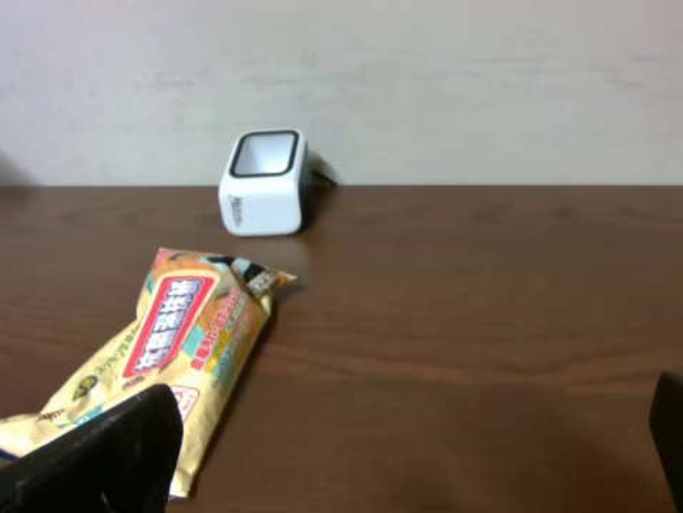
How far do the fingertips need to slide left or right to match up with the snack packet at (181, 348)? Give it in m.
0.149 m left to line up with the snack packet at (181, 348).

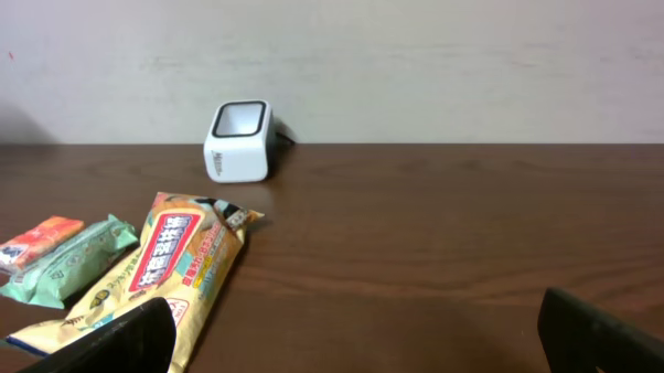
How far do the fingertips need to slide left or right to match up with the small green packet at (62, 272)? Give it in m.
0.261 m left to line up with the small green packet at (62, 272).

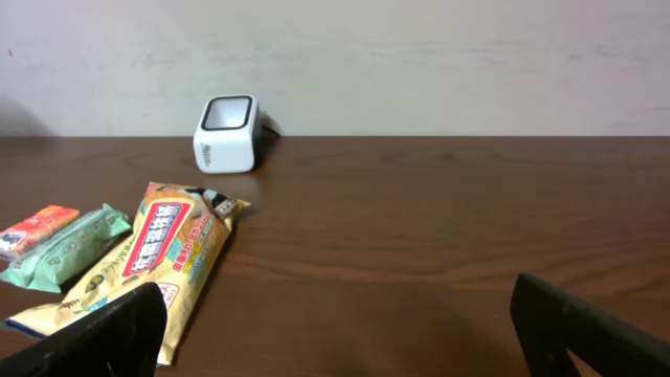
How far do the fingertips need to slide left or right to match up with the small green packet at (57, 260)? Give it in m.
0.262 m left to line up with the small green packet at (57, 260).

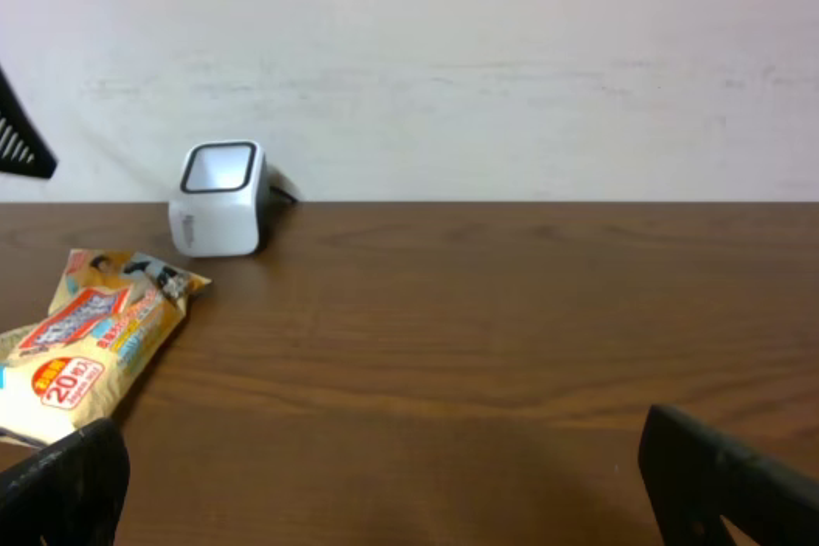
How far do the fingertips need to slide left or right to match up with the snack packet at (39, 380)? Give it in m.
0.213 m left to line up with the snack packet at (39, 380).

